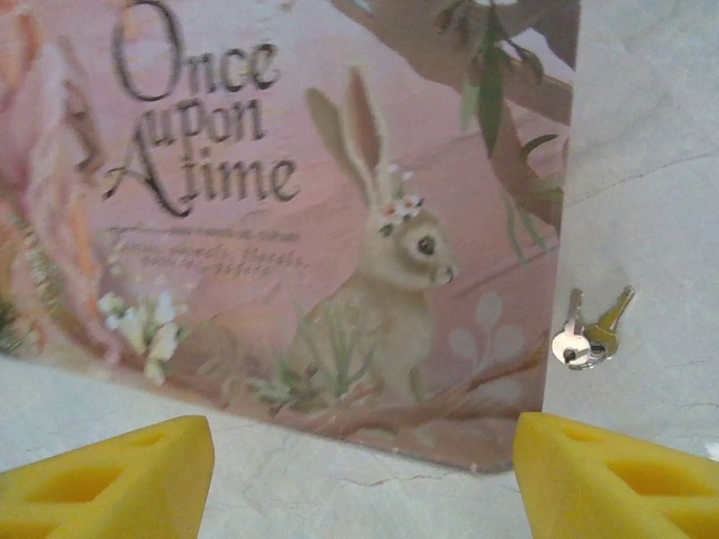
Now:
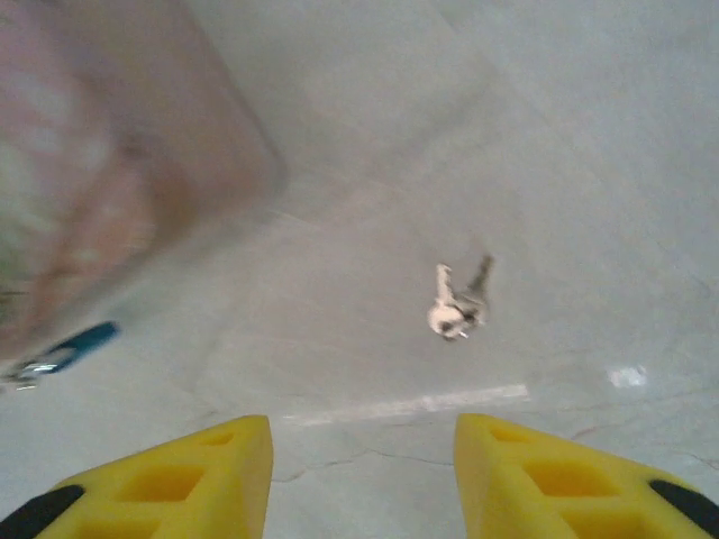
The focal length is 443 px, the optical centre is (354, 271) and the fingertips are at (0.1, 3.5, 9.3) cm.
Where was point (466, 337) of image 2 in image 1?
[590, 368]
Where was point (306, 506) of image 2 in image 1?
[385, 516]
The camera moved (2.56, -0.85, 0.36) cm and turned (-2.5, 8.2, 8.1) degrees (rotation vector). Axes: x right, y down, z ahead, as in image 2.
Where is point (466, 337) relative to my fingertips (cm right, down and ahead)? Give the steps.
Same point in image 1: (590, 368)
Lens distortion: small
Corrected for the turn = (590, 368) rotated by (2.5, -8.2, -8.1) degrees = (522, 315)
Disparity in x = 522 − 466 = 56 px
Pixels from centre = 522 − 354 = 168 px
Depth = (focal length × move right − pixels from centre × move ahead) ÷ disparity = (443 × 2.56 − 168 × 0.36) ÷ 56 = (1134.08 − 60.48) ÷ 56 = 1073.6 ÷ 56 = 19.2 cm
Right of the camera = (x − centre x) × depth ÷ focal length = (466 − 354) × 19.2 ÷ 443 = 4.9 cm
Down from the camera = (y − centre y) × depth ÷ focal length = (337 − 271) × 19.2 ÷ 443 = 2.9 cm
Offset = (right, down, depth) − fingertips = (4.9, 2.9, 19.2) − (0.1, 3.5, 9.3) = (4.8, -0.6, 9.9) cm
Would the fingertips close on that exact spot? no
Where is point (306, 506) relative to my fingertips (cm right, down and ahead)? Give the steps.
Same point in image 1: (385, 516)
Lens distortion: small
Corrected for the turn = (385, 516) rotated by (2.5, -8.2, -8.1) degrees = (354, 488)
Disparity in x = 354 − 306 = 48 px
Pixels from centre = 354 − 354 = 0 px
Depth = (focal length × move right − pixels from centre × move ahead) ÷ disparity = (443 × 2.56 − 0 × 0.36) ÷ 48 = (1134.08 − 0) ÷ 48 = 1134.08 ÷ 48 = 23.6 cm
Right of the camera = (x − centre x) × depth ÷ focal length = (306 − 354) × 23.6 ÷ 443 = -2.6 cm
Down from the camera = (y − centre y) × depth ÷ focal length = (506 − 271) × 23.6 ÷ 443 = 12.5 cm
Offset = (right, down, depth) − fingertips = (-2.6, 12.5, 23.6) − (0.1, 3.5, 9.3) = (-2.7, 9.0, 14.3) cm
Would the fingertips close on that exact spot? no
